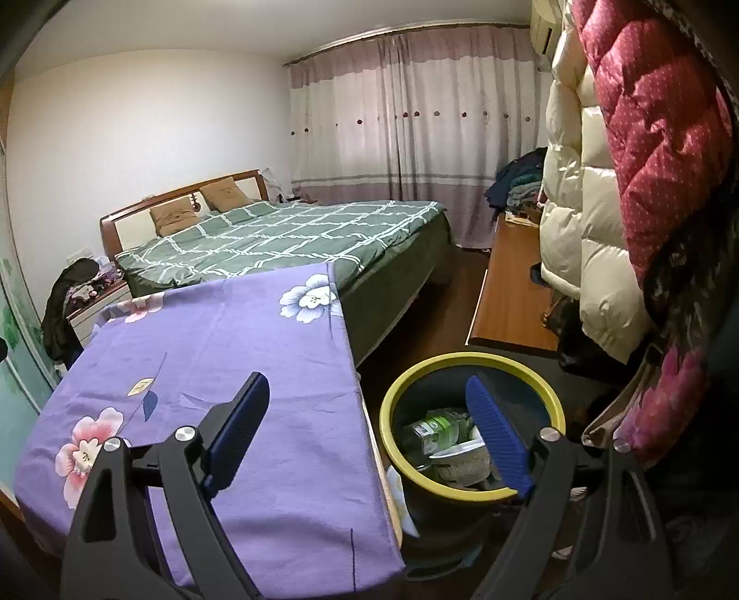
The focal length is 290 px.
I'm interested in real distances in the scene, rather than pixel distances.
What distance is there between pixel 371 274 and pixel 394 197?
7.005 ft

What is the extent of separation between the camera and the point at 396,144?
270.5 cm

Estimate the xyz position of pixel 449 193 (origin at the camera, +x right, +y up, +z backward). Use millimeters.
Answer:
(845, 1104, -2653)

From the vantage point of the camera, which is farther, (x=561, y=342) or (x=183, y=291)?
(x=183, y=291)

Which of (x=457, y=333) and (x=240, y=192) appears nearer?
(x=457, y=333)

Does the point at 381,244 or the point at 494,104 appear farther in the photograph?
the point at 494,104

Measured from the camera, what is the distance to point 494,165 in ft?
7.670

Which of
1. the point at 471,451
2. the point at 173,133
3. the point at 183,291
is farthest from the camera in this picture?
the point at 173,133

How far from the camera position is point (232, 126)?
243.6 centimetres

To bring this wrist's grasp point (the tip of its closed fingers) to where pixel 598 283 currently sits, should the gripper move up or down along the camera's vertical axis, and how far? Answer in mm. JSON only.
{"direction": "up", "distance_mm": 57}

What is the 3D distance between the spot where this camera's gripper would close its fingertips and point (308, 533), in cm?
14.4

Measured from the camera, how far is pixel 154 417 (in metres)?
0.253

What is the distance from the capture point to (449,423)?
0.379 m

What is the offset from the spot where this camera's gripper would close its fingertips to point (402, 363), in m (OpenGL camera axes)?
(0.192, -0.294, -1.344)

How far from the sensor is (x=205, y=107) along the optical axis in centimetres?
207.1

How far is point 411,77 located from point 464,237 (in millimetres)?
1835

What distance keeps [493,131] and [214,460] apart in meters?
3.009

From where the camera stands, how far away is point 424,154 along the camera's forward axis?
2622 mm

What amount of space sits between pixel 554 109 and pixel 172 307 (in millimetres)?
781

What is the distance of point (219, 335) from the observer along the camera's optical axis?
0.409 m

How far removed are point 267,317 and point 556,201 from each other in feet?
1.624

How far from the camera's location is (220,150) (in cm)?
240.5

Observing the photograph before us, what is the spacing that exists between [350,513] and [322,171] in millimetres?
3553

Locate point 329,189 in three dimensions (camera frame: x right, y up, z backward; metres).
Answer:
(-0.451, 1.378, -3.264)

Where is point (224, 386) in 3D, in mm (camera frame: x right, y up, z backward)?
(-175, -105, -309)

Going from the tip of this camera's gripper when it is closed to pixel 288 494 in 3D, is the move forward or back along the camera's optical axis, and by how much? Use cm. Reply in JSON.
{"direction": "forward", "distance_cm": 5.7}

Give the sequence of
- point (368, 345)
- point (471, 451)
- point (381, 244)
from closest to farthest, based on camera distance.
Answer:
point (471, 451)
point (368, 345)
point (381, 244)
